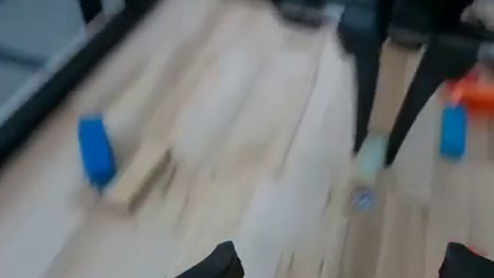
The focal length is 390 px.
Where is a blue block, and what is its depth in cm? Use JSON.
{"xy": [98, 162], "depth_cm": 34.4}
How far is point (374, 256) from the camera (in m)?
0.365
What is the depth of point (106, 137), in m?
0.361
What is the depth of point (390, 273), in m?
0.357
